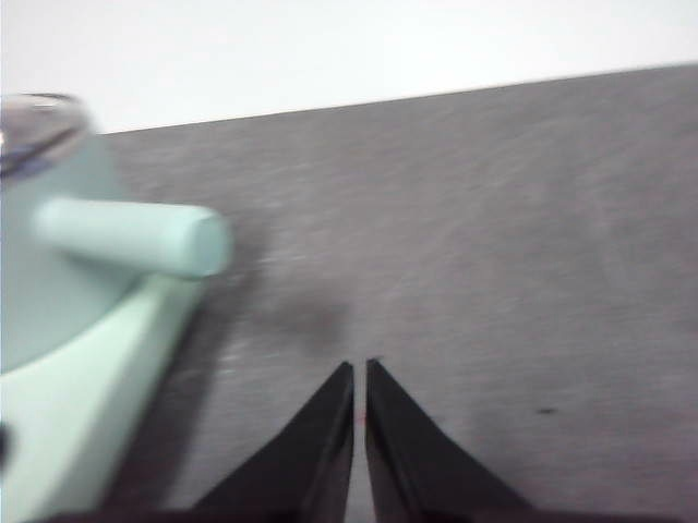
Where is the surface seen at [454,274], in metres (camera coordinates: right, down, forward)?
(0.067, 0.010, 0.340)

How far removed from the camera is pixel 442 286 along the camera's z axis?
33.1cm

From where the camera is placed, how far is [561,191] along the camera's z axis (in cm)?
41.2

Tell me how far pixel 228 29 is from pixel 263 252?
0.397 m

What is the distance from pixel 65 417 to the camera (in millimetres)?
207

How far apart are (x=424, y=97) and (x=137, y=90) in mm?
401

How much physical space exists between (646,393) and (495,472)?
8.8 cm

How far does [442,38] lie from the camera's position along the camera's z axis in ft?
2.093

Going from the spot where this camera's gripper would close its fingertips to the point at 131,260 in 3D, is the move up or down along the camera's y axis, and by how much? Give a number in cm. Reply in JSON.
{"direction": "up", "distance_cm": 2.9}

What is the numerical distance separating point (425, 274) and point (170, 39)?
52.7cm

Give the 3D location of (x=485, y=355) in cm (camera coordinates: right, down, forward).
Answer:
(7.2, 5.4, 27.6)

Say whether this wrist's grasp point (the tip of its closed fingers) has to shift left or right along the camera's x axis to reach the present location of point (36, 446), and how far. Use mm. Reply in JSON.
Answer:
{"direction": "left", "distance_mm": 129}

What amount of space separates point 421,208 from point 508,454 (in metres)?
0.236

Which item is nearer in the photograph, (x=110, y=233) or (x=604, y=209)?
(x=110, y=233)

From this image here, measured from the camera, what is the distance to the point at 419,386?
264 millimetres

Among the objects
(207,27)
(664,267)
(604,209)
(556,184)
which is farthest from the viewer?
(207,27)

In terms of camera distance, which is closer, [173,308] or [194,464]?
[194,464]

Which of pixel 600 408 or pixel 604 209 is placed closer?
pixel 600 408

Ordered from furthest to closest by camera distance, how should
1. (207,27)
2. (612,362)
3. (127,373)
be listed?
(207,27), (612,362), (127,373)

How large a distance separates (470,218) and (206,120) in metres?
0.472

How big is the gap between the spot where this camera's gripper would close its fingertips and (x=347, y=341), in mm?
178

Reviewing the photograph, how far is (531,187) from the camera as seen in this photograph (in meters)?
0.424

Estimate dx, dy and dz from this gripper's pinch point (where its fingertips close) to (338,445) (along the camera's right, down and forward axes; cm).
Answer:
(-0.5, 0.5, -3.2)

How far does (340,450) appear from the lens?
94mm

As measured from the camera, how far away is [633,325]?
27.9cm

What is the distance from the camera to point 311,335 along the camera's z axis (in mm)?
308

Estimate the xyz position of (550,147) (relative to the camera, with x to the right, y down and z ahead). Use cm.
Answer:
(18.9, -11.1, 48.6)
